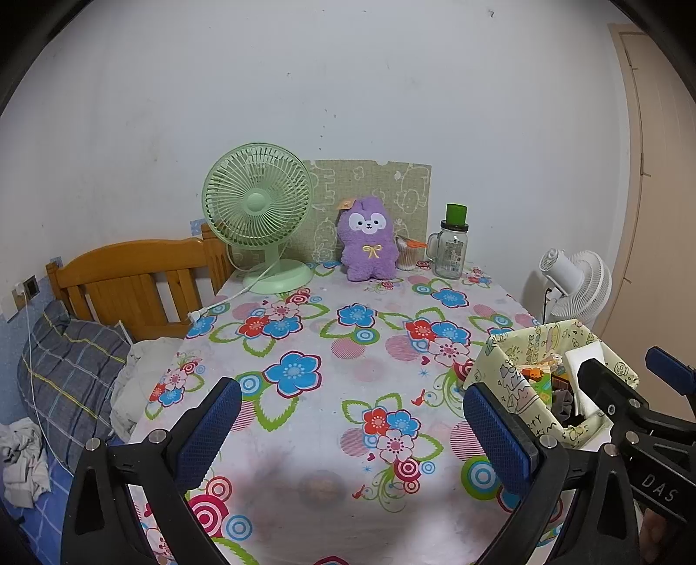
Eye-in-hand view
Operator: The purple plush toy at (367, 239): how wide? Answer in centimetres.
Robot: 13.3 cm
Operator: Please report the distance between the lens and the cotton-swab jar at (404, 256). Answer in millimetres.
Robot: 690 mm
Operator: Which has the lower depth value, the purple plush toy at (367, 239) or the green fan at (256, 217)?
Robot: the green fan
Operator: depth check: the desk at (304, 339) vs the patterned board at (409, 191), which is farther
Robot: the patterned board
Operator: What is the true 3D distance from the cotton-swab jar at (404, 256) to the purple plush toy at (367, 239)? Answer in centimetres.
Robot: 12.7 cm
